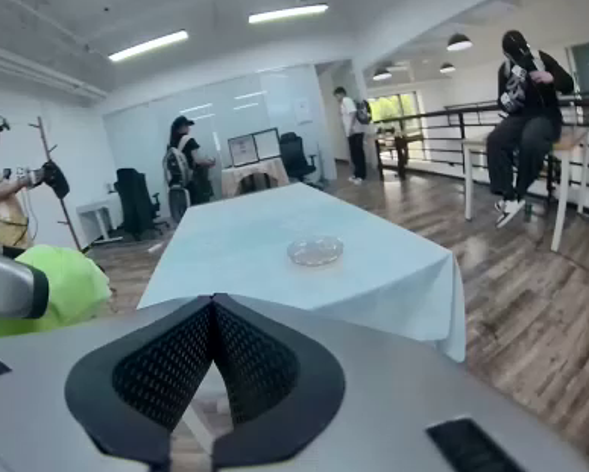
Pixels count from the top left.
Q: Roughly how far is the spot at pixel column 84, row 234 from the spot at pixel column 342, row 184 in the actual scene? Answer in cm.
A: 429.7
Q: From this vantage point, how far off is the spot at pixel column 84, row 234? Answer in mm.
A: 2504
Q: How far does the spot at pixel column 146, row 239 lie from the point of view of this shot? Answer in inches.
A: 114.6
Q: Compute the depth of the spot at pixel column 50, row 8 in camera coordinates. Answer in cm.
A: 83.8
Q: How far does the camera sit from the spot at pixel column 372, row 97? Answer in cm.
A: 597.2
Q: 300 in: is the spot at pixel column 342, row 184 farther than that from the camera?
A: no
